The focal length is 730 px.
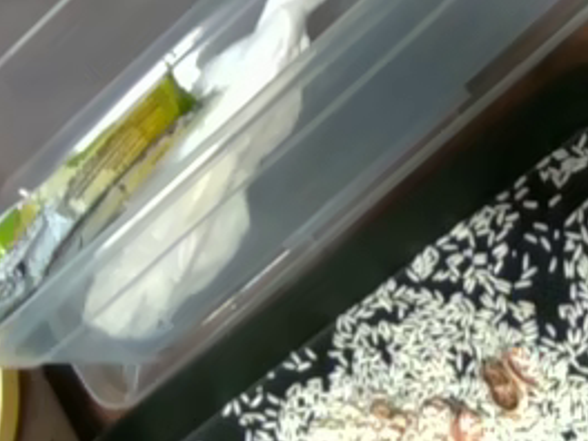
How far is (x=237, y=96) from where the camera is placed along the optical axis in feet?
1.028

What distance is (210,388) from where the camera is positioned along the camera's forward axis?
1.057 feet

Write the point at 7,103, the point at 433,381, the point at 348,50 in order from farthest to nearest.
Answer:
1. the point at 7,103
2. the point at 433,381
3. the point at 348,50

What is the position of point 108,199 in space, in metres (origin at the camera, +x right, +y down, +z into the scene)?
(-0.067, -0.007, 0.287)

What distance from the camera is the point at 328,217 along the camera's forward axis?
31.3cm

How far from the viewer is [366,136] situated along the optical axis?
0.936ft

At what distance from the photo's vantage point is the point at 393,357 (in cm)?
29.3

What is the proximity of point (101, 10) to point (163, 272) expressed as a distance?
120 millimetres

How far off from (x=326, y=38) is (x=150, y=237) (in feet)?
0.298

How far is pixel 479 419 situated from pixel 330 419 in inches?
2.47

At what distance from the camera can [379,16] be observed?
221 millimetres

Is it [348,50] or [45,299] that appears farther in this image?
[45,299]

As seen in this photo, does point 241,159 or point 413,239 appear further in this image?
point 413,239

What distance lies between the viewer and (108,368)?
13.69 inches

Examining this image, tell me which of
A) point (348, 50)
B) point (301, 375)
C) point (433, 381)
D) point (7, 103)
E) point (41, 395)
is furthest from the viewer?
point (41, 395)

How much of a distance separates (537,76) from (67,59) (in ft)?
0.667

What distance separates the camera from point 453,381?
279 mm

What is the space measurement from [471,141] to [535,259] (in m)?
0.058

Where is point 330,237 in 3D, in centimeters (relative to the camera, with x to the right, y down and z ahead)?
(1.7, 0.7, 31.5)

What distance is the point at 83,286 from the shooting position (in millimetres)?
257

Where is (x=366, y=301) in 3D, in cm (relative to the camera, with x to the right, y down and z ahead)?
(3.1, 3.4, 30.4)

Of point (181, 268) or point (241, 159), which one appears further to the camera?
point (181, 268)

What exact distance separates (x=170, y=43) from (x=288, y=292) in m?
0.134
